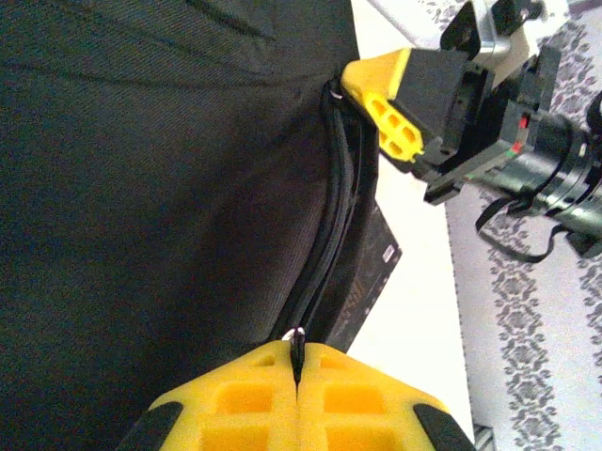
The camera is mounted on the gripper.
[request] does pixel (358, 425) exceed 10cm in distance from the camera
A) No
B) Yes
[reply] A
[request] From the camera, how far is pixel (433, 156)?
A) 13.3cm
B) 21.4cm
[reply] B
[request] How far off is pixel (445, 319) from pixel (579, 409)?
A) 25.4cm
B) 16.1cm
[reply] A
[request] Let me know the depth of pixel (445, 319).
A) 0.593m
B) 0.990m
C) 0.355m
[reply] A
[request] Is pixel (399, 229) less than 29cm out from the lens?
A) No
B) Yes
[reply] A
